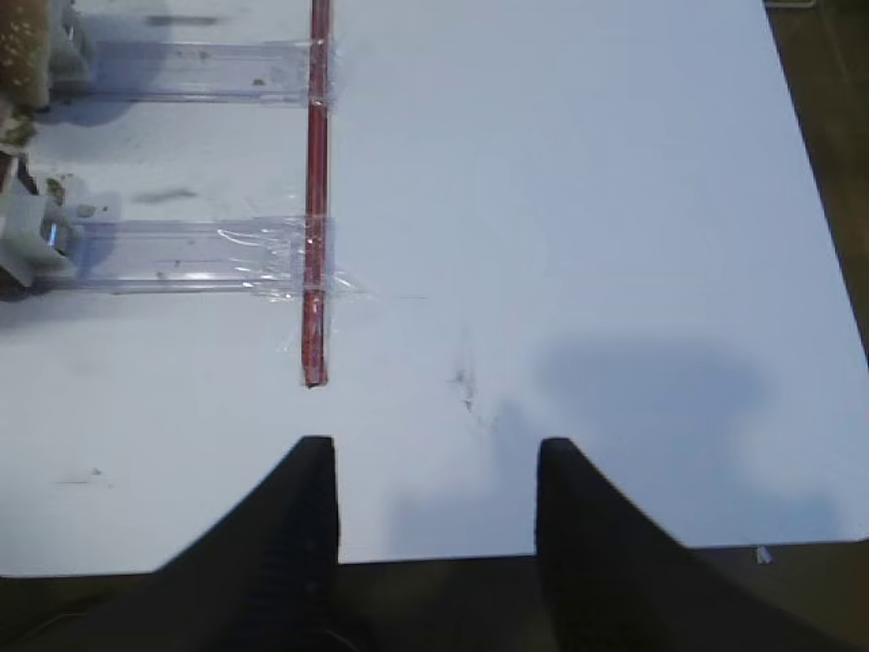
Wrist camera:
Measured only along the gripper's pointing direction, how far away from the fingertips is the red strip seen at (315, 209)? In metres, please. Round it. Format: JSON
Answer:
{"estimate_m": 0.23}
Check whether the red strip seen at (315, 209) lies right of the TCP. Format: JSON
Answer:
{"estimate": false}
